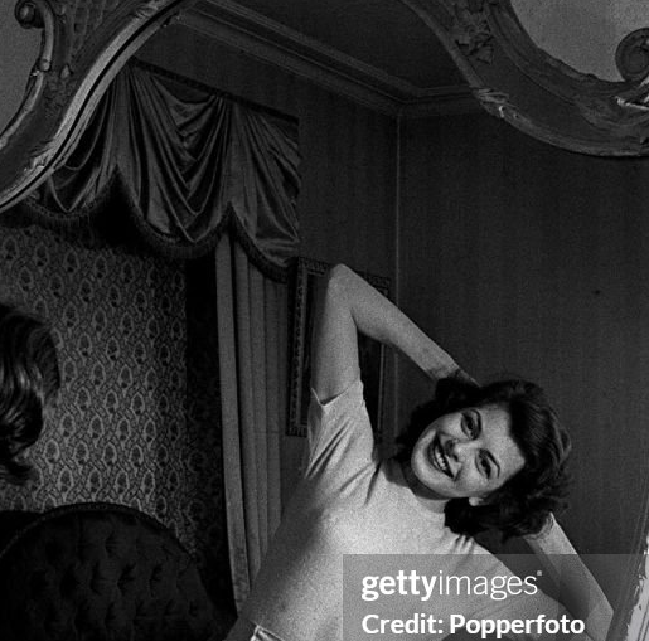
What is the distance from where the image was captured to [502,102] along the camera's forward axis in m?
1.71

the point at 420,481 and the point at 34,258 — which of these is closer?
the point at 420,481

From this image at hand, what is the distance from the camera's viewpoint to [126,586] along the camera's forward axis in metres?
1.88

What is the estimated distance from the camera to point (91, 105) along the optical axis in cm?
199

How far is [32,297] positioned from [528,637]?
2.60 feet

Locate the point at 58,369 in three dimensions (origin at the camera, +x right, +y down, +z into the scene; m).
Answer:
(-0.32, 0.06, 1.86)

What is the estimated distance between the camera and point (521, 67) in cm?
171

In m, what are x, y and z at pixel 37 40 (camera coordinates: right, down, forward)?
(-0.40, -0.39, 2.15)

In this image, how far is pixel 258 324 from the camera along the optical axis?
1818 mm

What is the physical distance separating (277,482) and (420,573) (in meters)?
0.21

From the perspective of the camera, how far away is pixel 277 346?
1.81 metres

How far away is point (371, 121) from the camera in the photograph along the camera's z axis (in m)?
1.77

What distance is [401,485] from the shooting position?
170 cm

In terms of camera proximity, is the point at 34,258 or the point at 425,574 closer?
the point at 425,574

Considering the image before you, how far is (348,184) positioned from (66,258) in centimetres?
43

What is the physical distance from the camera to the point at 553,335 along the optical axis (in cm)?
166

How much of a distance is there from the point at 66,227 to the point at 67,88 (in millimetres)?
182

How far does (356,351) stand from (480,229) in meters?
0.20

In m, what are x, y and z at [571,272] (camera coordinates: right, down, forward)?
(0.26, -0.05, 1.65)

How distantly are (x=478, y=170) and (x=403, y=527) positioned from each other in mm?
400

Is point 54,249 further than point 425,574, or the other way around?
point 54,249
